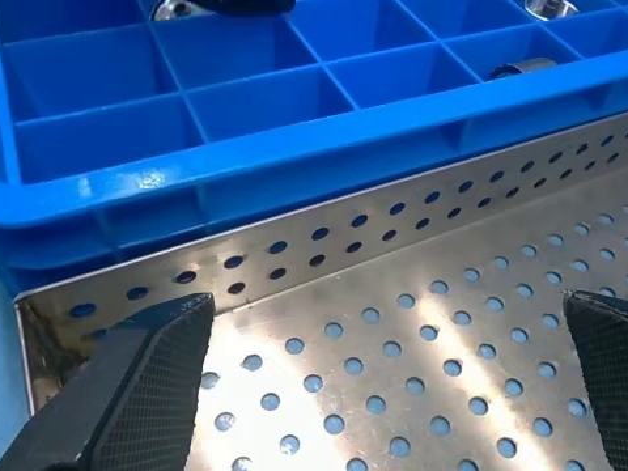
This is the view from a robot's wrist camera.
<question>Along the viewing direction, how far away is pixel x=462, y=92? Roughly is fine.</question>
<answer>Seen from the camera, pixel x=462, y=92 lies at a depth of 0.19 meters.</answer>
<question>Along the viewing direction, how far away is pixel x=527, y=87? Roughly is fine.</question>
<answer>Seen from the camera, pixel x=527, y=87 lies at a depth of 0.19 meters.</answer>
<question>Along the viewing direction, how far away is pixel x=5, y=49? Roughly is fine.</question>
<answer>Seen from the camera, pixel x=5, y=49 lies at a depth of 0.21 meters.</answer>
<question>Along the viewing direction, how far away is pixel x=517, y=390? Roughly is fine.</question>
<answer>Seen from the camera, pixel x=517, y=390 lies at a depth of 0.19 meters.</answer>
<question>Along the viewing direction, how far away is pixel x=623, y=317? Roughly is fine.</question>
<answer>Seen from the camera, pixel x=623, y=317 lies at a depth of 0.08 meters.</answer>
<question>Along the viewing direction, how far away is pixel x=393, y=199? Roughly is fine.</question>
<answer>Seen from the camera, pixel x=393, y=199 lies at a depth of 0.19 meters.</answer>
